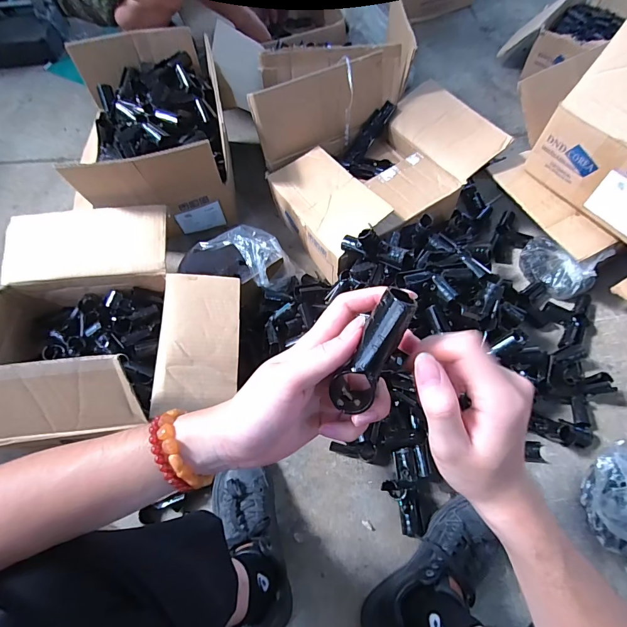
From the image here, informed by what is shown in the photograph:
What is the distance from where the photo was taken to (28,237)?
69.4cm

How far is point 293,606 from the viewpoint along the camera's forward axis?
574 mm

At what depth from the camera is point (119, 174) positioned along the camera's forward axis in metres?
0.661

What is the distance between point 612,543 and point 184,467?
0.702 m

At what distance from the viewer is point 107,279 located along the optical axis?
2.302 feet

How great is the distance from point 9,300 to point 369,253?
662mm

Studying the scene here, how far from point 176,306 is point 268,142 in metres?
0.403

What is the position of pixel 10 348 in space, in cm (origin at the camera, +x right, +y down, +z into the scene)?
(-58.4, 6.8, 71.7)

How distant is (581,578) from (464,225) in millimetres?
746

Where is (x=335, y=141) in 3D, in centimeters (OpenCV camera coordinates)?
(5.2, -39.7, 86.0)

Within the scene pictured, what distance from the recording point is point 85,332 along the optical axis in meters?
0.693

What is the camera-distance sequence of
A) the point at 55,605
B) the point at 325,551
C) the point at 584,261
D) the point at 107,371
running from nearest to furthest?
1. the point at 55,605
2. the point at 107,371
3. the point at 325,551
4. the point at 584,261

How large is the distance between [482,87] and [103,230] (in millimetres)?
1154

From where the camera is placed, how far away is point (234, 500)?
22.87 inches

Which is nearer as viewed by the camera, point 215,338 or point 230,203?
point 215,338

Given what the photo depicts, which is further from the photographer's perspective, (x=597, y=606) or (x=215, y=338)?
(x=215, y=338)

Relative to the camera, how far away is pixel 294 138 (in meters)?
0.809

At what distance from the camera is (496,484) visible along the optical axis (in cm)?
23.2

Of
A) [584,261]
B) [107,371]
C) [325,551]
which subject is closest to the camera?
[107,371]

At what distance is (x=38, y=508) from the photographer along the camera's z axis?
225 millimetres

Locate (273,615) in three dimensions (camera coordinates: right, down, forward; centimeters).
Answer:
(-5.4, 40.7, 50.1)

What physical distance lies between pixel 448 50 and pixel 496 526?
1.482 metres
